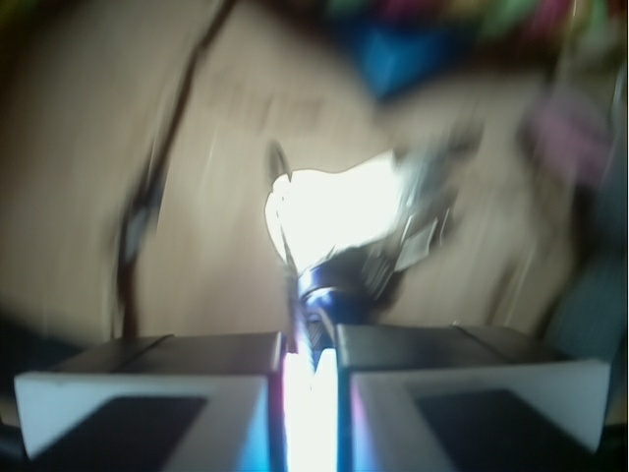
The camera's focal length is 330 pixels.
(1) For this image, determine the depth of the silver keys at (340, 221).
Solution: It's about 3.8 inches away.
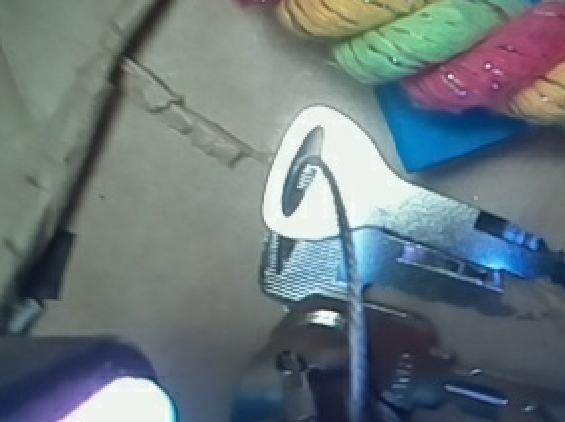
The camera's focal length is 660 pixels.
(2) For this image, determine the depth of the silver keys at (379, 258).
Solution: It's about 4.6 inches away.
